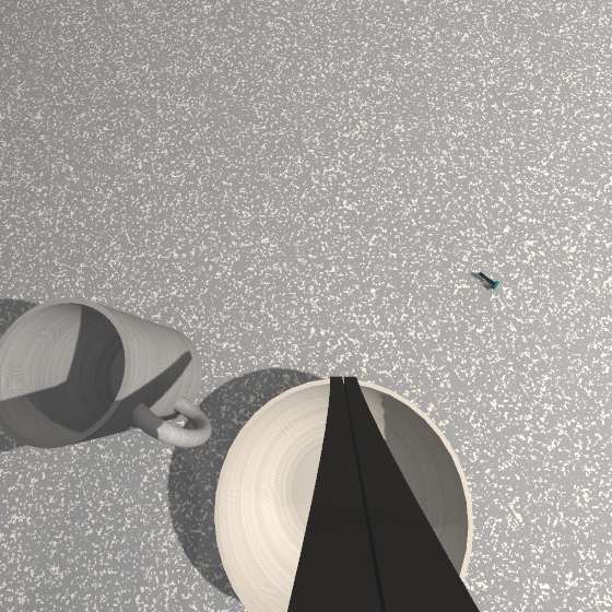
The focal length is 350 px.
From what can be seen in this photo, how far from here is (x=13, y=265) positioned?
0.31 metres

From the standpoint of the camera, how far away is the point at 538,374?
0.26 meters

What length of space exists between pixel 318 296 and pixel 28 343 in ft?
0.62

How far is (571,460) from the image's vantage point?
9.77 inches

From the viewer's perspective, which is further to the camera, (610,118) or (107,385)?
(610,118)

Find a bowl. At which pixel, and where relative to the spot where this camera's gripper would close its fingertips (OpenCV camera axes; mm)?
(285, 481), offset (-31, 93, 96)

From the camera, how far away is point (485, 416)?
0.26 metres

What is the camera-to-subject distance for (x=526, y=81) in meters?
0.31

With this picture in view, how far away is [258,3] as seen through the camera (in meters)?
0.35

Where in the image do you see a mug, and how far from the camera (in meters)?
[85, 373], 0.249 meters

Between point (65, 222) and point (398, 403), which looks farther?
point (65, 222)

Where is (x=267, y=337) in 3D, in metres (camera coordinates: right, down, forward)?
(-0.031, 0.025, 0.280)

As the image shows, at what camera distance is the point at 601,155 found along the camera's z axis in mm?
295

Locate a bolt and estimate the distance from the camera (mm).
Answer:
(489, 280), 274 mm

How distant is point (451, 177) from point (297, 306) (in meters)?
0.17

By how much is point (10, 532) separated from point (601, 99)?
1.944ft

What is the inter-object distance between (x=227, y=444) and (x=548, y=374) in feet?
0.80

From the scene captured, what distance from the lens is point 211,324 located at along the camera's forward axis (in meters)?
0.28

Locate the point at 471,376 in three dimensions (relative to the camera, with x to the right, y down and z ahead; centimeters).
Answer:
(12.5, 5.3, 26.4)

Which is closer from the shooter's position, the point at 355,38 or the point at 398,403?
the point at 398,403
